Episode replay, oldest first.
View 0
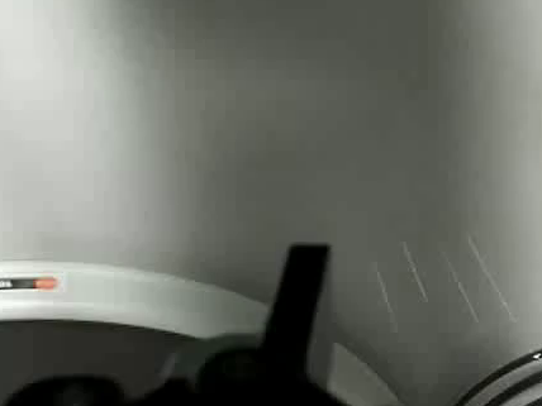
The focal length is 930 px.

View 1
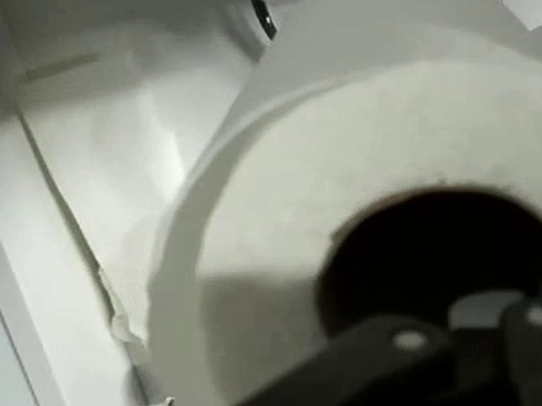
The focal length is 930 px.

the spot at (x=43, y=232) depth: 67.0 centimetres
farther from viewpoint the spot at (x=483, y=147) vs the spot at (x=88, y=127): The spot at (x=88, y=127)
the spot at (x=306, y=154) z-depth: 14.7 centimetres
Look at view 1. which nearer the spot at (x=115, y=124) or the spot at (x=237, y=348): The spot at (x=237, y=348)
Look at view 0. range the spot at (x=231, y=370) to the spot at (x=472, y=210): 35.6 centimetres
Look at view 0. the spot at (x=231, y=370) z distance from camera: 11.6 centimetres
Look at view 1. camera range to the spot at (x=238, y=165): 14.8 centimetres
